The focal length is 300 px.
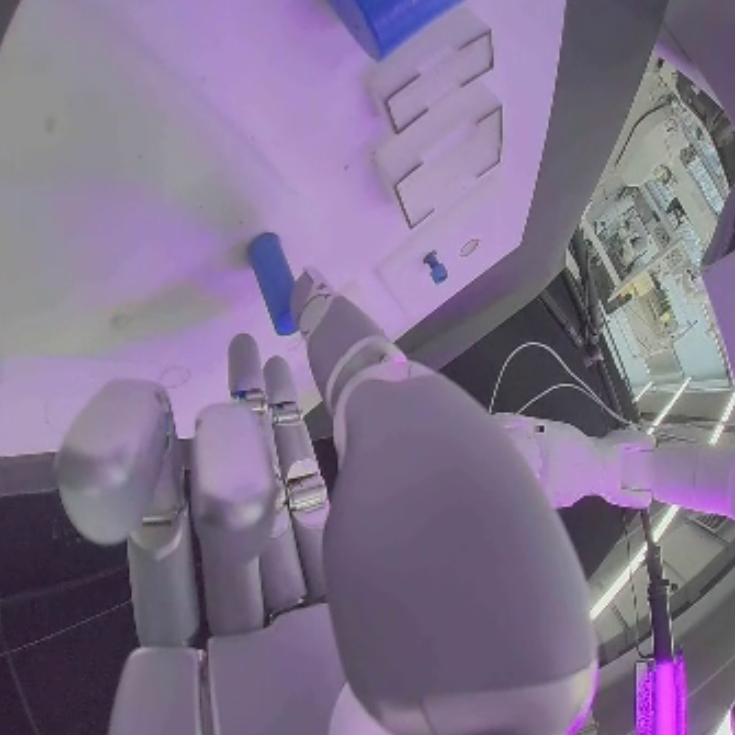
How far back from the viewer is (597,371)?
2.118 feet

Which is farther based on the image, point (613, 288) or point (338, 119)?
point (613, 288)

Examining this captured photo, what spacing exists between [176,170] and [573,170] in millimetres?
352

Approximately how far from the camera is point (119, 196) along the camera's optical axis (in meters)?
0.09

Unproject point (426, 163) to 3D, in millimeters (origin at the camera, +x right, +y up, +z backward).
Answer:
(30, 86, -141)

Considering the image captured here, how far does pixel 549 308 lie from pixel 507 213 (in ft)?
1.81

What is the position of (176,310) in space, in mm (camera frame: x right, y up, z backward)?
(-110, 30, -151)

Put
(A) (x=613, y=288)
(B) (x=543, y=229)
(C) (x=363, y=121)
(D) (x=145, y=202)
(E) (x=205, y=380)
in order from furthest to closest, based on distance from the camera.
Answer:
(A) (x=613, y=288) → (B) (x=543, y=229) → (E) (x=205, y=380) → (C) (x=363, y=121) → (D) (x=145, y=202)

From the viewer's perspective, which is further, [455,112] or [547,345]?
[547,345]

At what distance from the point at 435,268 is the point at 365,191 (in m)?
0.09

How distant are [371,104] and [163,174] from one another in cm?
9.1

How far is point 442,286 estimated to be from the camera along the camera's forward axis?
12.38 inches

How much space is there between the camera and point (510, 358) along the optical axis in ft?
2.31

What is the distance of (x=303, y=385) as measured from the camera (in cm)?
33.8

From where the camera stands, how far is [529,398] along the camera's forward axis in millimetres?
685

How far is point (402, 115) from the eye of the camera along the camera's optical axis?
11.9cm

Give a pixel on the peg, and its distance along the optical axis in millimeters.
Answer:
(273,281), 133 millimeters

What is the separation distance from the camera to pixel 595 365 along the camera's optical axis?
646 millimetres
